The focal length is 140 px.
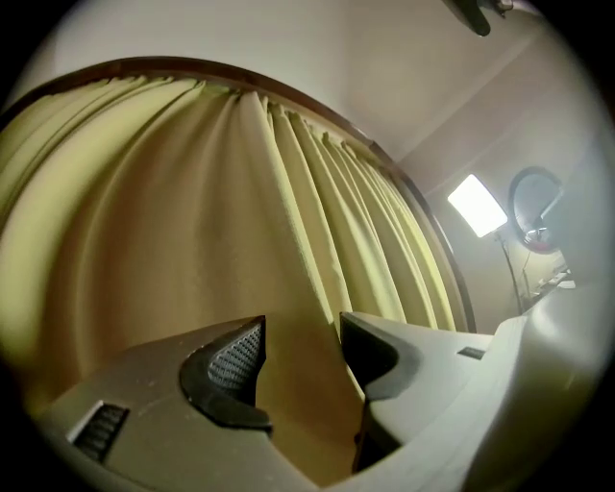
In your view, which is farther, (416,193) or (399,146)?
(399,146)

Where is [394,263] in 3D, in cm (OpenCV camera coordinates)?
(36.2, 8.5, 53.9)

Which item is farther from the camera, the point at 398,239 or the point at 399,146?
the point at 399,146

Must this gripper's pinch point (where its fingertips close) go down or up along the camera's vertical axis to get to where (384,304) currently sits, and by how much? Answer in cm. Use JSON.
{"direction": "down", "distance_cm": 10.2}

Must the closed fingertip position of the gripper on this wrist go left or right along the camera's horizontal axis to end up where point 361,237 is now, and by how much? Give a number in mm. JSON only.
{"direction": "right", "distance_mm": 154}

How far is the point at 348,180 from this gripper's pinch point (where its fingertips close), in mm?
645

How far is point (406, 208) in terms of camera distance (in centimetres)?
98.6

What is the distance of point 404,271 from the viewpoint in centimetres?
52.7

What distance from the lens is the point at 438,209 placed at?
133.4 centimetres

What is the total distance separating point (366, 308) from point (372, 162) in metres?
1.182

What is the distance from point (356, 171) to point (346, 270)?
634 mm

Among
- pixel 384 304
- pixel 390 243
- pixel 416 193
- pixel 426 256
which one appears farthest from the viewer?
pixel 416 193

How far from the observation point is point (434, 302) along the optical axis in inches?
23.15

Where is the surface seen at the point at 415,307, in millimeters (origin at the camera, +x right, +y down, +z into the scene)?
(433, 254, 467)

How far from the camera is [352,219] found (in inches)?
16.93

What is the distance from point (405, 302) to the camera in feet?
1.569

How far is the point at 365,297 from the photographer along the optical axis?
0.322 m

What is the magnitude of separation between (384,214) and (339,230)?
39.3 cm

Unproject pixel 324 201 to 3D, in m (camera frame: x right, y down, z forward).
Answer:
(0.054, -0.126, 0.425)

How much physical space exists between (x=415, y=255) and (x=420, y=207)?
2.054 feet

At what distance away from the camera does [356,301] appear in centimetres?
32.2

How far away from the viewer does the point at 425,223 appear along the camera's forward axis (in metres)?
1.006

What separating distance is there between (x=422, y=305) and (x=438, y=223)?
2.846 feet

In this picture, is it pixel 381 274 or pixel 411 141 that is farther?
pixel 411 141

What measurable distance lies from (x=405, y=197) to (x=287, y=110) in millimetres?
1122

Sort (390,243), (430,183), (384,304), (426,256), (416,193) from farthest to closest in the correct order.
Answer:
1. (430,183)
2. (416,193)
3. (426,256)
4. (390,243)
5. (384,304)

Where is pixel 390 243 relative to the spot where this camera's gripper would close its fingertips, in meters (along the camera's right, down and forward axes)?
(0.356, -0.051, 0.463)
